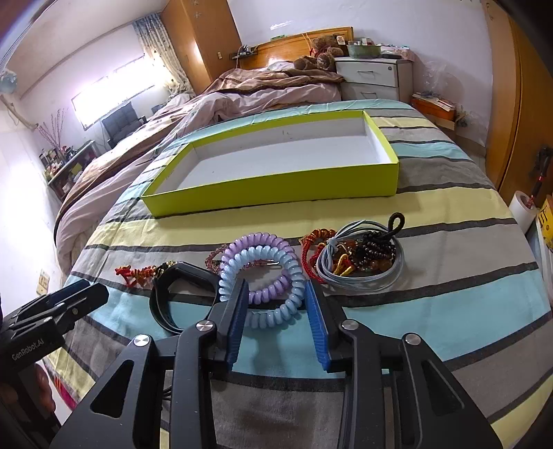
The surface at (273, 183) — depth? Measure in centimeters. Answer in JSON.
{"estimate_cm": 17.8}
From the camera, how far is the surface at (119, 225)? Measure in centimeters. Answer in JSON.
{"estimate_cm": 25.5}
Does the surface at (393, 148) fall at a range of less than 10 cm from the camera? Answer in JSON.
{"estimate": false}
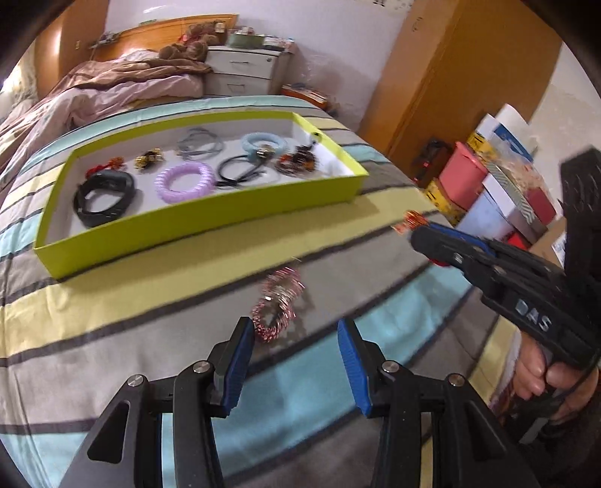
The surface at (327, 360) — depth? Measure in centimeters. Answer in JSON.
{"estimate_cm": 12.4}
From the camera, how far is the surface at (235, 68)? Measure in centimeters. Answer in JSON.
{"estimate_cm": 84.5}
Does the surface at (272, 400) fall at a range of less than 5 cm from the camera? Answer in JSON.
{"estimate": false}
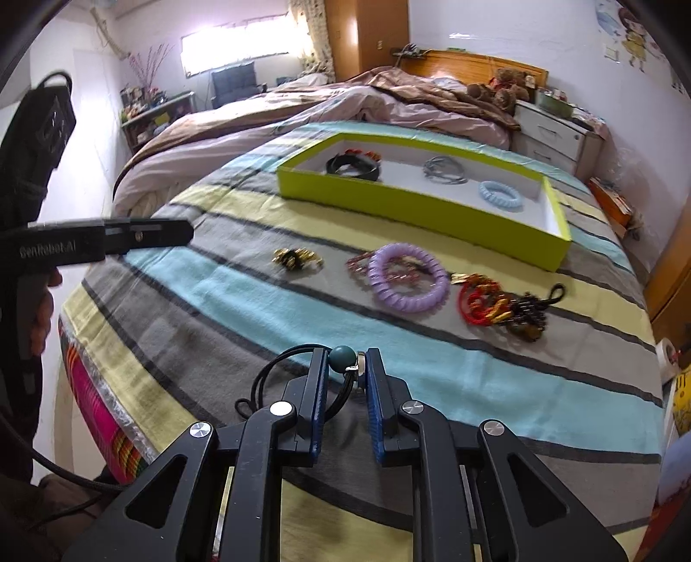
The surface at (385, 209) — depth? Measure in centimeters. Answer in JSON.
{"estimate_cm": 21.6}
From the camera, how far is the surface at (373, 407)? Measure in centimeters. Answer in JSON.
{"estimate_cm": 8.2}
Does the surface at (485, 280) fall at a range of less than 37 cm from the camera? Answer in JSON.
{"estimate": true}
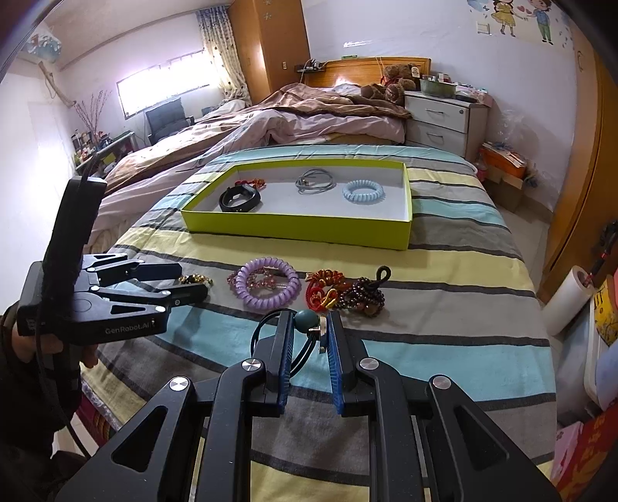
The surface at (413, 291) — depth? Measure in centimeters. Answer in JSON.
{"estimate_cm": 18.2}
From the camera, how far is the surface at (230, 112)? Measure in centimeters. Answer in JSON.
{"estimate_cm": 220.0}
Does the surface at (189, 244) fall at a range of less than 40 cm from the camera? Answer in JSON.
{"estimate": true}
